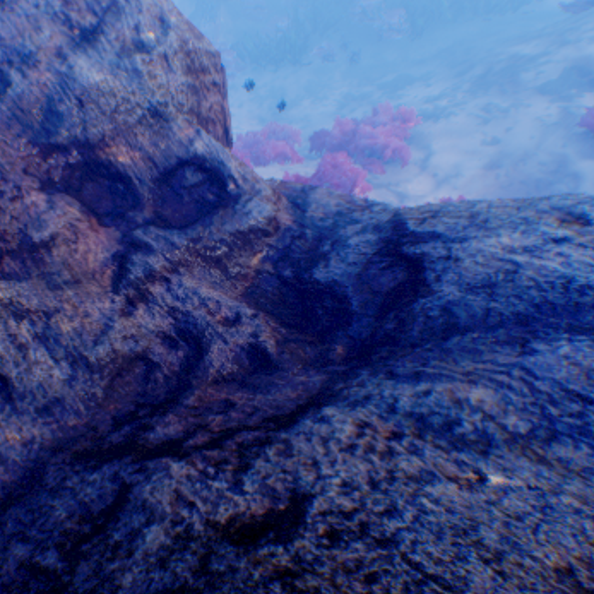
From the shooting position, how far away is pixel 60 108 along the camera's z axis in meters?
4.46

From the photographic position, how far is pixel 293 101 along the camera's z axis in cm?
1851

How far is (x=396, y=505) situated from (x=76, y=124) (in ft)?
12.9

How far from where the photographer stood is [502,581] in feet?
7.12

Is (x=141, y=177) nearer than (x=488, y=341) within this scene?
No

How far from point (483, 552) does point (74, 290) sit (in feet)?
10.1

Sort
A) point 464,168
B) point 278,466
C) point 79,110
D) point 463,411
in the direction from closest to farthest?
1. point 278,466
2. point 463,411
3. point 79,110
4. point 464,168

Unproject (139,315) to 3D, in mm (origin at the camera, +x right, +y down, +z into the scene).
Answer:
(-1189, 141, 3940)

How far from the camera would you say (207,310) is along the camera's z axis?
4047 millimetres

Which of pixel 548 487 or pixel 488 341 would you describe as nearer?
pixel 548 487

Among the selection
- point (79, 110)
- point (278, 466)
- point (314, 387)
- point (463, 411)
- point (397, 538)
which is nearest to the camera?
point (397, 538)

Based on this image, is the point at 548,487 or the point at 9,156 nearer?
the point at 548,487

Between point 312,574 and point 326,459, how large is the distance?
2.46 ft

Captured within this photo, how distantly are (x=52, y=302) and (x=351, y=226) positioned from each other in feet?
8.18

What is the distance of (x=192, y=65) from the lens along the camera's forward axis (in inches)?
205

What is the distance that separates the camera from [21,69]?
4410 millimetres

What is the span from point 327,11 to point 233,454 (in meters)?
21.8

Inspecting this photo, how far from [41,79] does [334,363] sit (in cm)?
337

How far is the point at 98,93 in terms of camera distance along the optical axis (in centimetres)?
448

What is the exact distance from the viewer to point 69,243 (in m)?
3.97

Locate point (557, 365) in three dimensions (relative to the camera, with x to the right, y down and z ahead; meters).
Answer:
(1.44, 0.39, 3.41)

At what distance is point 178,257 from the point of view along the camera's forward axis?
4356mm

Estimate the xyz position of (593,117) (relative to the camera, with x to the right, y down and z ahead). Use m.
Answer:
(5.49, -3.42, 11.59)
